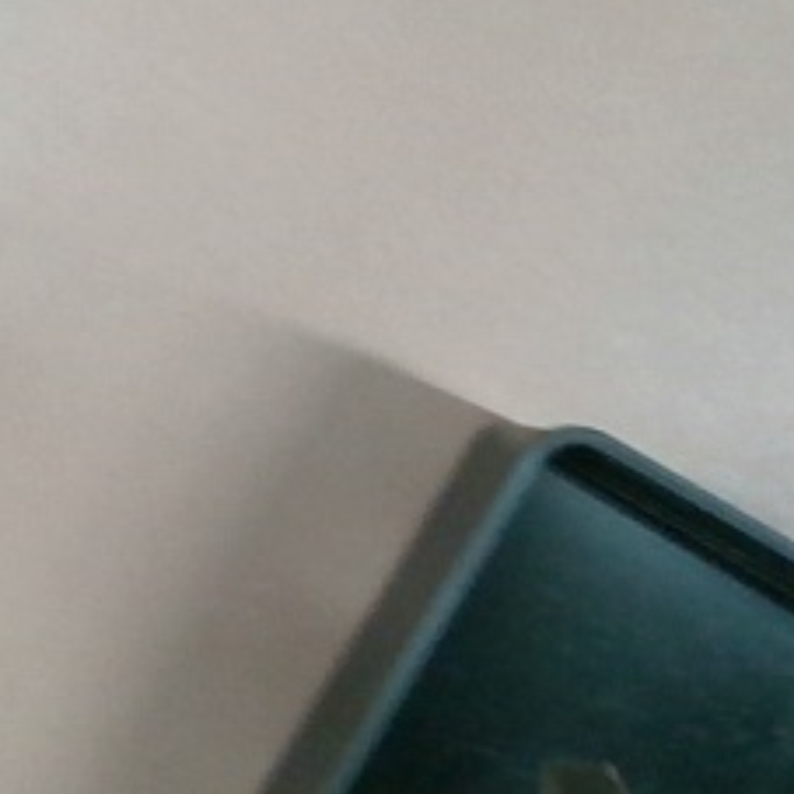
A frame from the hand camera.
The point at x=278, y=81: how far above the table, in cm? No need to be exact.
0
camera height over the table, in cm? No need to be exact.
41
